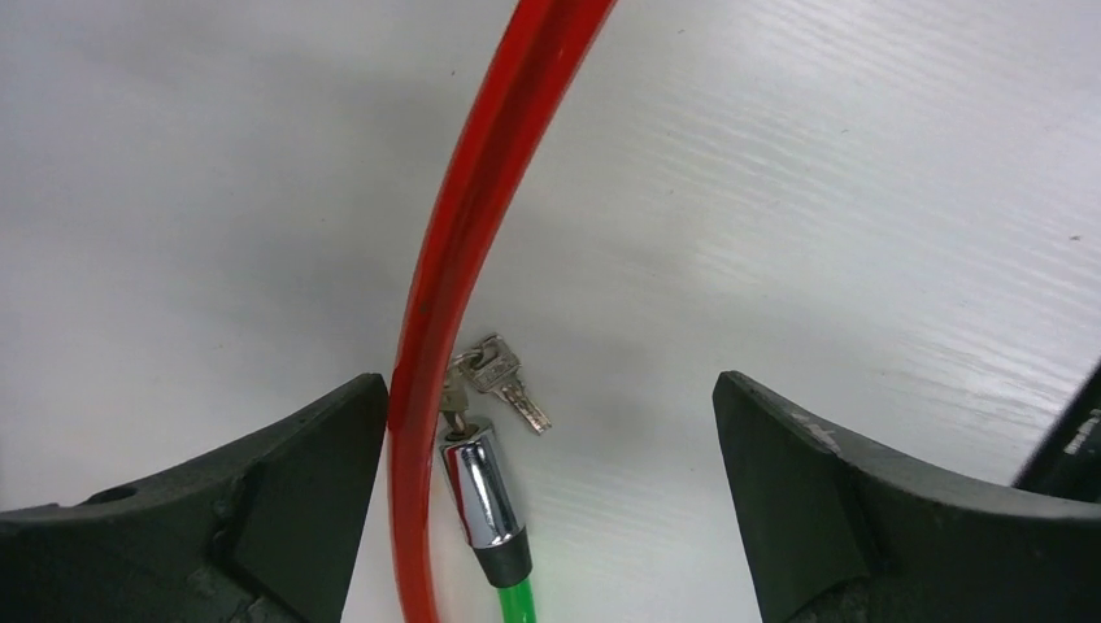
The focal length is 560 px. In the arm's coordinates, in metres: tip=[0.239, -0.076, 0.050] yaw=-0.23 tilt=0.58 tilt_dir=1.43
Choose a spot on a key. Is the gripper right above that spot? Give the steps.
Key: pixel (487, 364)
Where the gripper would land: (561, 329)
Gap right in the image: about -0.025 m
Gap up in the image: about -0.011 m
Image right, in the arm's axes = (cos(yaw), sin(yaw)) = (cos(-0.23), sin(-0.23)) = (0.974, -0.228)
Image up, in the arm's axes = (-sin(yaw), cos(yaw)) = (0.228, 0.974)
Move = gap right * image right + gap up * image up = -0.025 * (0.974, -0.228) + (-0.011) * (0.228, 0.974) = (-0.027, -0.005) m
Goal = tip + move = (0.239, -0.076) + (-0.027, -0.005) = (0.212, -0.081) m
Length of the move = sqrt((-0.027)^2 + (-0.005)^2) = 0.027 m
Lined up (within 0.02 m)? 0.027 >= 0.02, so no
